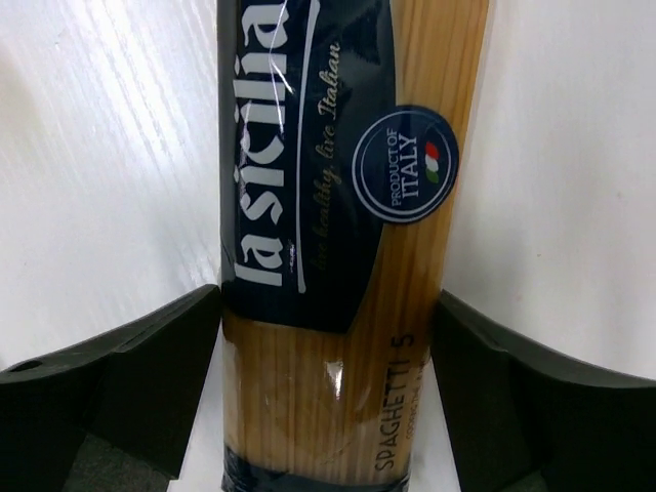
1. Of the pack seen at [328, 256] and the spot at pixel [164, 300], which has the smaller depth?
the pack seen at [328, 256]
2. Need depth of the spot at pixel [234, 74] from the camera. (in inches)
4.0 inches
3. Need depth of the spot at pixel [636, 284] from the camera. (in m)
0.145 meters
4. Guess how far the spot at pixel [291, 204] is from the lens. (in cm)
10.7 centimeters
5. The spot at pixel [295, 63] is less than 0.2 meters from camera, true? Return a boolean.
true
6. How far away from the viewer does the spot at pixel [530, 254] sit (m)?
0.143 meters
